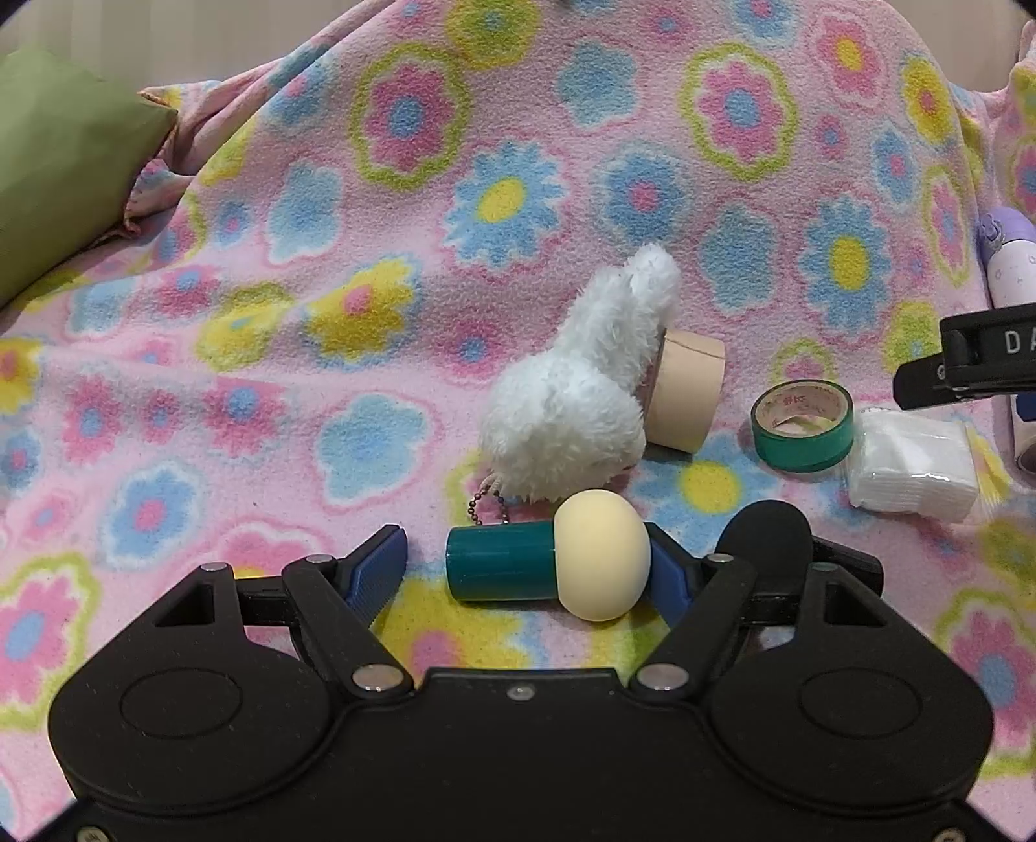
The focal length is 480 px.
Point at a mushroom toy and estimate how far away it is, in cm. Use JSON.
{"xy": [551, 570], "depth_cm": 12.7}
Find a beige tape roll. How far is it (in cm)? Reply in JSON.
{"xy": [687, 396], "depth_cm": 17.1}
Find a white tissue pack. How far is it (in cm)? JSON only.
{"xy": [913, 470], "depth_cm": 14.5}
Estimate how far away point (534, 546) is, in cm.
13.0
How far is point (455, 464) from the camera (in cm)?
18.2
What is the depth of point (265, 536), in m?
0.151
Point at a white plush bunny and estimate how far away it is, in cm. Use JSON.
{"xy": [570, 415], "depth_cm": 14.0}
